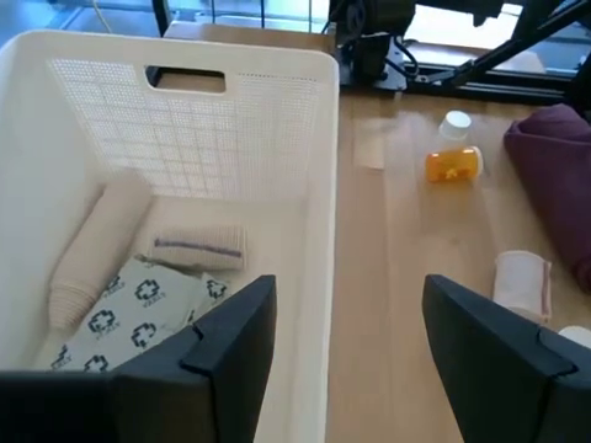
### Is a leftward sweep from the image centre the one that risks meeting the white roll located at [520, 293]?
No

### Starting at the beige roll located at [91, 262] and applying the offset to the white roll located at [520, 293] twice, on which side of the white roll located at [520, 293] do you land, left or right?
Right

